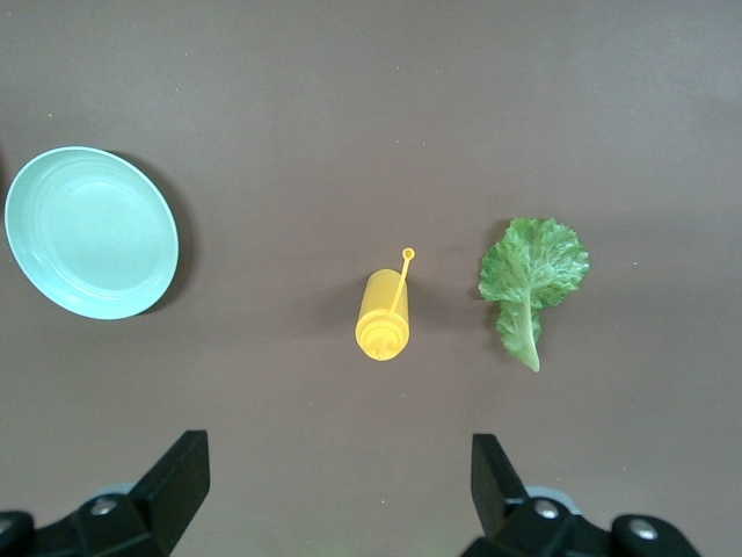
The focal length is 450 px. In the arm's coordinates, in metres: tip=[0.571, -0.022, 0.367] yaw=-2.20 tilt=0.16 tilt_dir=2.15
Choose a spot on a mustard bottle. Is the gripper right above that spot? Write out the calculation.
Mustard bottle: at (382, 315)
Where the gripper would land: (378, 249)
Offset right in the image: about 0.007 m
Offset up in the image: about -0.032 m
Image right, in the arm's axes = (cos(yaw), sin(yaw)) = (cos(-2.20), sin(-2.20)) = (-0.589, -0.808)
Image up, in the arm's axes = (-sin(yaw), cos(yaw)) = (0.808, -0.589)
Move = offset right * image right + offset up * image up = 0.007 * (-0.589, -0.808) + (-0.032) * (0.808, -0.589) = (-0.030, 0.013) m
New position = tip + move = (0.571, -0.022) + (-0.030, 0.013) = (0.541, -0.009) m
Distance to move = sqrt((-0.030)^2 + 0.013^2) = 0.033 m
Lined up (within 0.02 m)? 0.033 >= 0.02, so no
